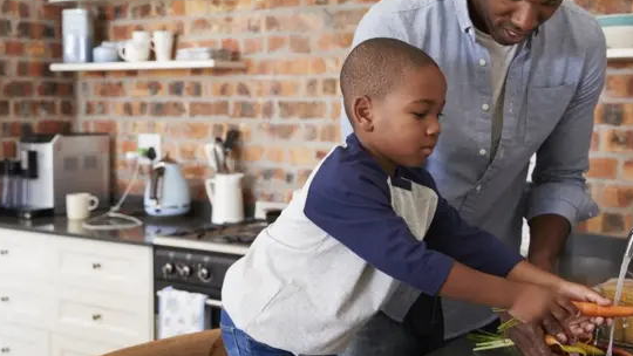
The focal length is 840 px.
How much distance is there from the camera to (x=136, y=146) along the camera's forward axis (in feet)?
12.4

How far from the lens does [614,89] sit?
258 cm

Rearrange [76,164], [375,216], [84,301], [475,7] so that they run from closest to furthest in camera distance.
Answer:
[375,216] < [475,7] < [84,301] < [76,164]

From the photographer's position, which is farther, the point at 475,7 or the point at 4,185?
the point at 4,185

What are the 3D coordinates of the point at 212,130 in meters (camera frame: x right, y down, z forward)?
(-0.44, -0.20, 3.54)

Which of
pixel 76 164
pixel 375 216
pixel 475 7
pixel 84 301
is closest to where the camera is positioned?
pixel 375 216

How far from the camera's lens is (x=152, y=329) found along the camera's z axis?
2.94 m

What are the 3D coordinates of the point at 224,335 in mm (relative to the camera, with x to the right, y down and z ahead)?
(-159, 273, 1455)

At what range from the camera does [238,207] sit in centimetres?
331

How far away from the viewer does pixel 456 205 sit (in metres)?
1.57

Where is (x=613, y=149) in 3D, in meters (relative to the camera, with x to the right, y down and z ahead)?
(0.92, -0.09, 2.60)

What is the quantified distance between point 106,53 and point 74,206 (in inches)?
27.0

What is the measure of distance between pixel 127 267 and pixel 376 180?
1.94 meters

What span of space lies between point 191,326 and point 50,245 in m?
0.76

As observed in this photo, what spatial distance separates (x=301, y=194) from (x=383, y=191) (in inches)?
5.8

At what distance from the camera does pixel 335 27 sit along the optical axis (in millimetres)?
3151

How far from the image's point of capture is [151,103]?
3.72 m

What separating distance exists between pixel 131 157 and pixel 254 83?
71cm

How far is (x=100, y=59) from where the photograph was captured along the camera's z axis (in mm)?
3655

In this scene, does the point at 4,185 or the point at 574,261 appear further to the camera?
the point at 4,185

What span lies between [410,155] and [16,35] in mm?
2879

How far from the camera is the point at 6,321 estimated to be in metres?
3.39

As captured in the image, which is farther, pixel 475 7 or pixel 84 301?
pixel 84 301
